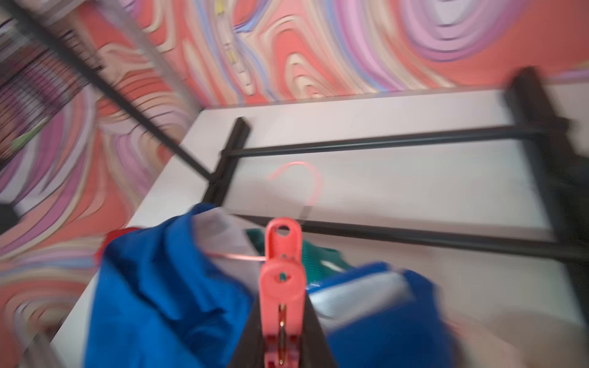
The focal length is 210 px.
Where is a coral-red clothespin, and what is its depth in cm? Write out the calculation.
Pixel: (287, 311)
Opposite edges: (259, 292), (305, 293)
Span in the image = sqrt((305 - 259)**2 + (293 - 292)**2) = 46 px
True span ~ 1.4 cm
Depth = focal length * true span / span in the image = 210 * 1.4 / 46 = 6.4 cm
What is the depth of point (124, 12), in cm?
56.2
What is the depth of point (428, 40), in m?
0.384
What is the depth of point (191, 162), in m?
0.423
